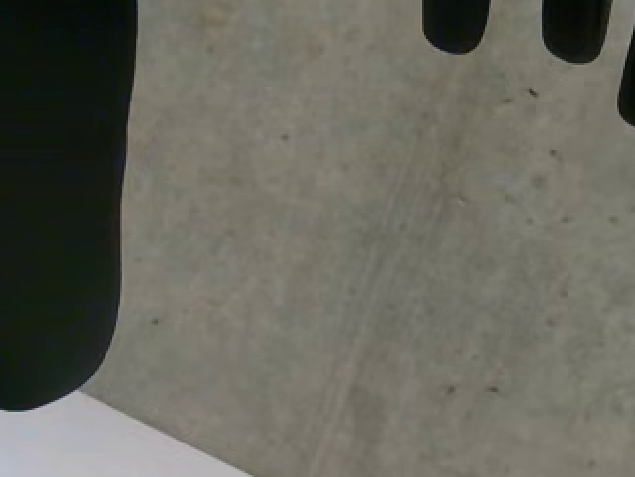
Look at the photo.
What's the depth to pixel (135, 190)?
83.7 cm
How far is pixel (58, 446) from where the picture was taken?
69.1 cm
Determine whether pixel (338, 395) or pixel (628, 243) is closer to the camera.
Pixel (628, 243)
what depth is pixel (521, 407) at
65.8 cm
